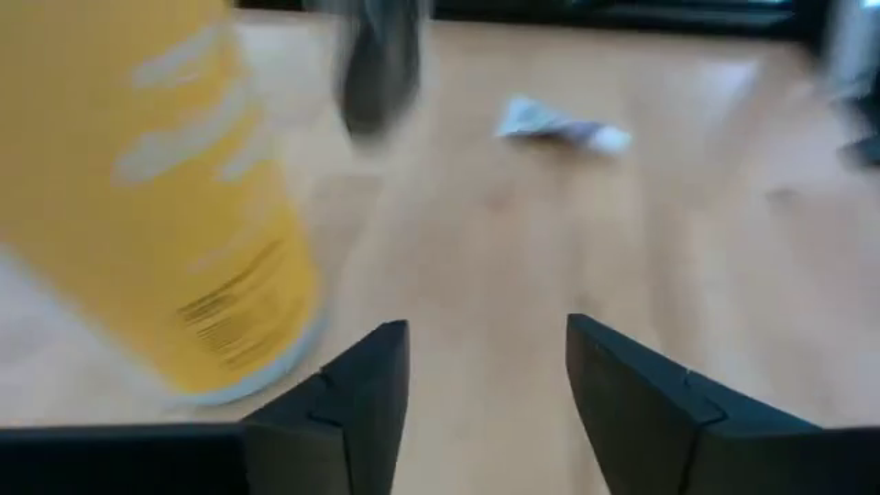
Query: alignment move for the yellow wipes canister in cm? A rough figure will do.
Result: 10 centimeters to the left and 2 centimeters up.
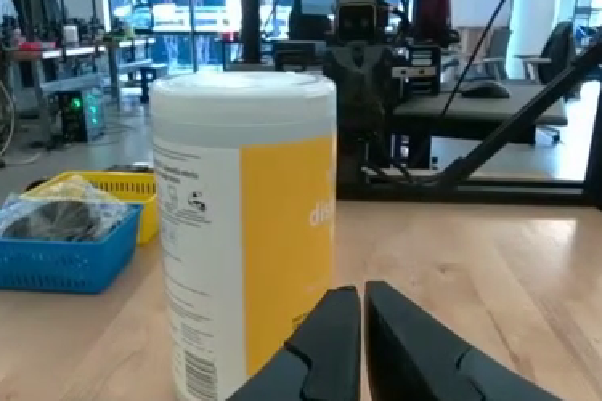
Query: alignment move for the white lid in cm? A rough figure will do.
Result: 6 centimeters to the left and 2 centimeters up.
